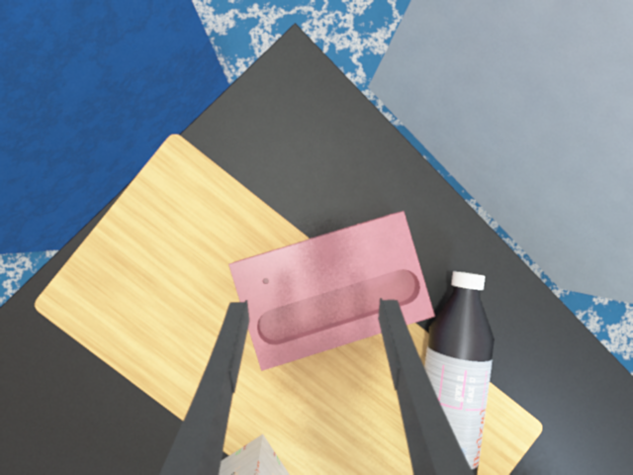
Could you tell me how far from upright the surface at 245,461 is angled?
0 deg
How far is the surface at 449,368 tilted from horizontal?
37 deg
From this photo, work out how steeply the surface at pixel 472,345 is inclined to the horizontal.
3 deg
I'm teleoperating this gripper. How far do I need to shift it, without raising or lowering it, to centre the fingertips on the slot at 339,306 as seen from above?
53 mm
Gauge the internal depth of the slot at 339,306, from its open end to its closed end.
17 mm
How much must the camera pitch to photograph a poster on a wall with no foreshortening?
87 deg
